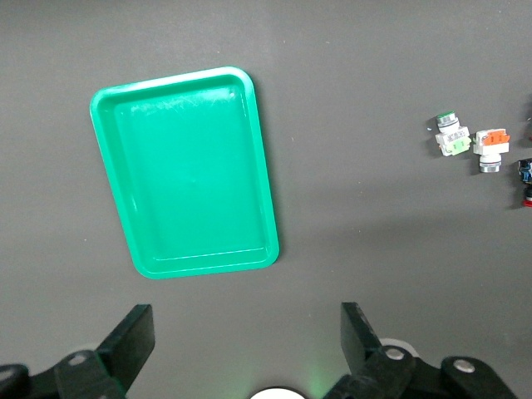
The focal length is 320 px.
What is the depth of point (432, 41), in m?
0.471
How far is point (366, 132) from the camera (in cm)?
51.4
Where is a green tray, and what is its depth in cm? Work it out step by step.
Position in the image: (179, 140)
Opposite edges: (168, 77), (202, 273)
Apparent size = √((202 − 168)² + (273 − 77)²) = 199 px
Actual size ≈ 33.2 cm
Depth = focal length × actual size / apparent size = 320 × 33.2 / 199 = 53.4 cm
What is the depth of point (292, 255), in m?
0.583
